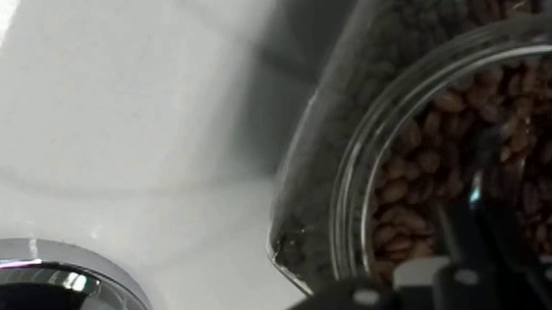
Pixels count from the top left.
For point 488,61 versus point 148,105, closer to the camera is point 488,61.
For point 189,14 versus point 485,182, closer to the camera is point 485,182.
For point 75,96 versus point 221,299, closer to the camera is point 75,96.
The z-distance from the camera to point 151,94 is two hundred ninety-two millimetres.
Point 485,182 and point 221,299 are one hundred sixty-two millimetres apart.
